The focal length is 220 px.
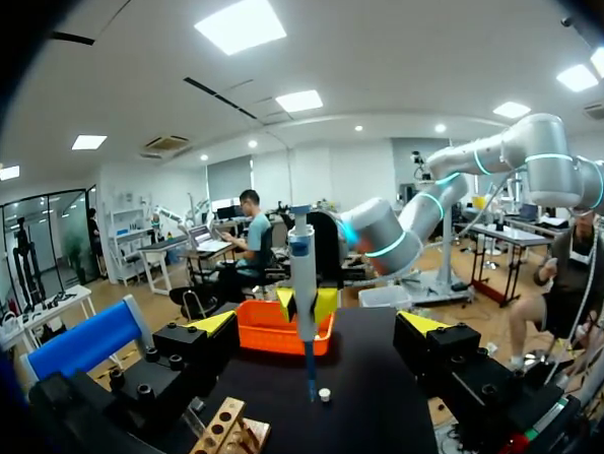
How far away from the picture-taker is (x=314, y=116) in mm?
3514

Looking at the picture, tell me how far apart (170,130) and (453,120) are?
16.806 feet

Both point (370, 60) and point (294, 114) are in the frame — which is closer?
point (370, 60)

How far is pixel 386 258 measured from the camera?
417 mm

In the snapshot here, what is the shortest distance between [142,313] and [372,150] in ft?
18.438

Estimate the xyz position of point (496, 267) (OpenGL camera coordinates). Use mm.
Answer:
(2976, -593, -2251)

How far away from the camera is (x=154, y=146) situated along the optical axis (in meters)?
3.329

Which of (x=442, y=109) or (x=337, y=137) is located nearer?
(x=442, y=109)

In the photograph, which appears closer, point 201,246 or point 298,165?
point 201,246

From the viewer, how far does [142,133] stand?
8.493ft

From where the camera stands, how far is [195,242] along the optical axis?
6.880 feet

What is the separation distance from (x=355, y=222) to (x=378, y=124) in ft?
13.645

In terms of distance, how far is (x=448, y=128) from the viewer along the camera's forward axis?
3565 mm

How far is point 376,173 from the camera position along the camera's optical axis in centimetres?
495.7

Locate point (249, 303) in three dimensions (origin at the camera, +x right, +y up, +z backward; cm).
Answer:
(-17.5, -24.7, -65.9)

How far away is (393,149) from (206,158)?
15.817 ft

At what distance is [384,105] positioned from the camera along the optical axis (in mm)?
2977

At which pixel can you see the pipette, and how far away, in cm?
(303, 276), 19.8 cm
